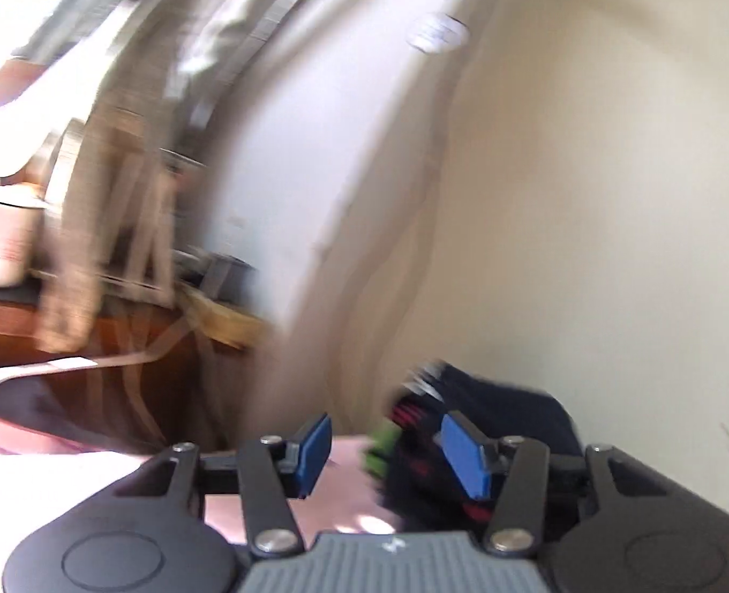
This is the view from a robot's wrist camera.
Which is closer to the camera if you compare pixel (316, 117) and pixel (135, 253)?
[1] pixel (135, 253)
[2] pixel (316, 117)
Answer:
1
Checking: how far is pixel (400, 338) from my camera right now?
[1] 31 cm
[2] 59 cm
[3] 112 cm
Answer:
2
Find the depth of pixel (358, 101).
[1] 14 cm
[2] 28 cm
[3] 53 cm
[4] 7 cm
Answer:
3
